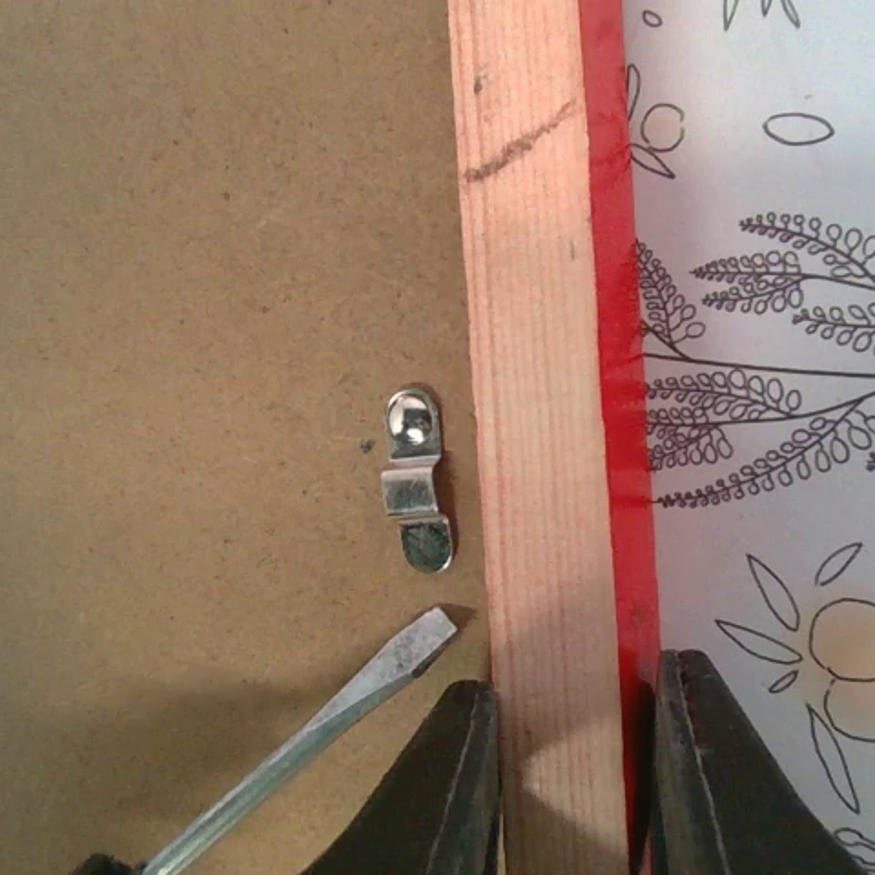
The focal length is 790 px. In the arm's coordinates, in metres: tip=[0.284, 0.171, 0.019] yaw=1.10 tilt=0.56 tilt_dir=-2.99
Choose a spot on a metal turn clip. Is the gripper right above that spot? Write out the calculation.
Metal turn clip: at (418, 478)
Going straight down, the gripper lands at: (544, 722)
Error right in the picture ≈ -0.015 m
Error up in the picture ≈ 0.031 m
Picture right, in the arm's axes = (cos(yaw), sin(yaw)) = (cos(1.10), sin(1.10)) = (0.454, 0.891)
Picture up, in the arm's axes = (-sin(yaw), cos(yaw)) = (-0.891, 0.454)
Move = error right · picture right + error up · picture up = -0.015 · (0.454, 0.891) + 0.031 · (-0.891, 0.454) = (-0.034, 0.001) m
New position = tip + move = (0.284, 0.171) + (-0.034, 0.001) = (0.250, 0.172) m
Distance to move = √((-0.034)² + 0.001²) = 0.034 m
Lined up (within 0.02 m)? 0.034 ≥ 0.02, so no
